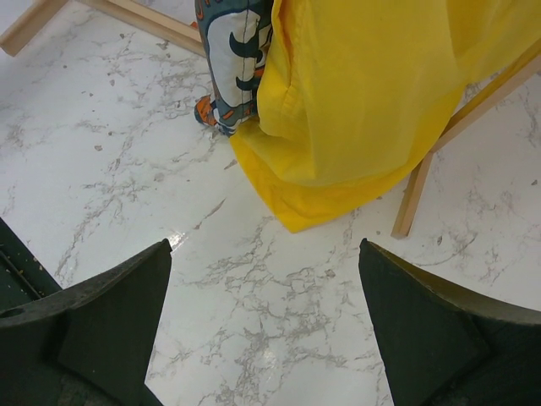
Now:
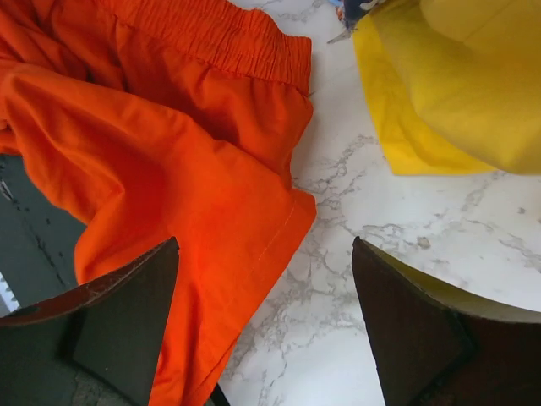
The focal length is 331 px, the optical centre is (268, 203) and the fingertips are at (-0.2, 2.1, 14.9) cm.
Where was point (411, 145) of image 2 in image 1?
[294, 210]
